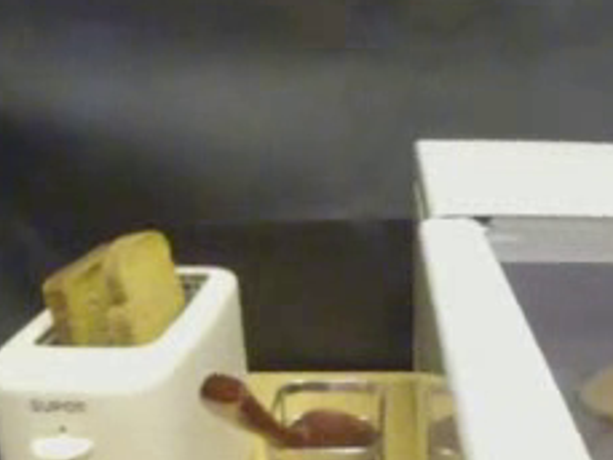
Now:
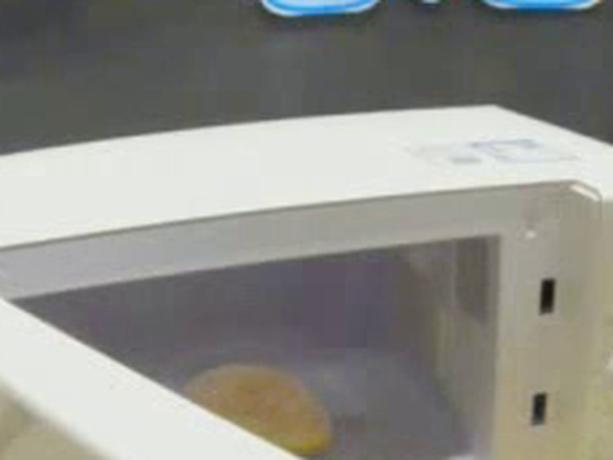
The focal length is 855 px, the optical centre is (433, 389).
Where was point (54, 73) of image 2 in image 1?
[485, 75]
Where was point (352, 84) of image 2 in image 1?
out of view
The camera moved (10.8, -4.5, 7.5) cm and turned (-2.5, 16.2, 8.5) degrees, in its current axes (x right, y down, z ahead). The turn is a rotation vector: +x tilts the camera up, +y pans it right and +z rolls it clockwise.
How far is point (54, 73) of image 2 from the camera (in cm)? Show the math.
Match in image 1: (485, 75)
Lens distortion: too large to triangulate
Estimated depth ≈ 61.6 cm
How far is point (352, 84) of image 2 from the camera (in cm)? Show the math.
Match in image 1: out of view, so can't triangulate
Estimated depth ≈ 74.3 cm
